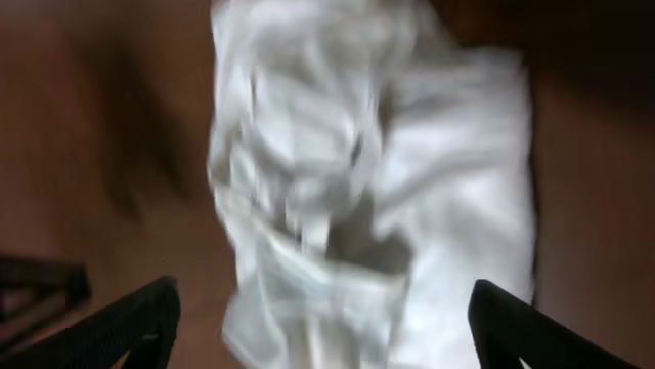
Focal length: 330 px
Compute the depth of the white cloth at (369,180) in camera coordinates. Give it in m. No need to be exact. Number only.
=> 0.20
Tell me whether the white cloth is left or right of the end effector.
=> right
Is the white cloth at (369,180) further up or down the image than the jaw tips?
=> up
